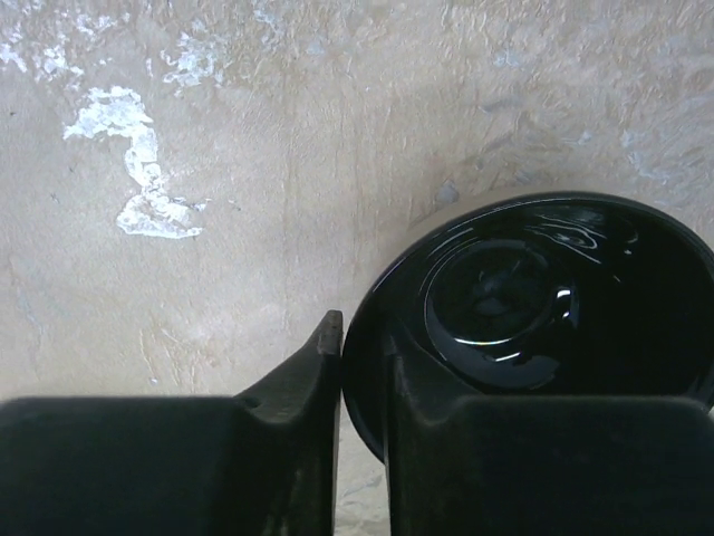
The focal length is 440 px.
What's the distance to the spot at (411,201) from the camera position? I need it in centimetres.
16.3 cm.
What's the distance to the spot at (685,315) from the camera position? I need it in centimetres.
14.2 cm.
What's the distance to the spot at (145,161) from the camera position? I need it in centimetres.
15.9 cm.
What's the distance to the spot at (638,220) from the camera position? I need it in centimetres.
13.8 cm.
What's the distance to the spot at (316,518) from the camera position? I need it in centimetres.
7.9 cm.
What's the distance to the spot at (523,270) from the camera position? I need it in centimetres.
16.3 cm.
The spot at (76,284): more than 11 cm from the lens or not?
Yep.
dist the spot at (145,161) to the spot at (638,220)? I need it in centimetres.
17.0 cm.
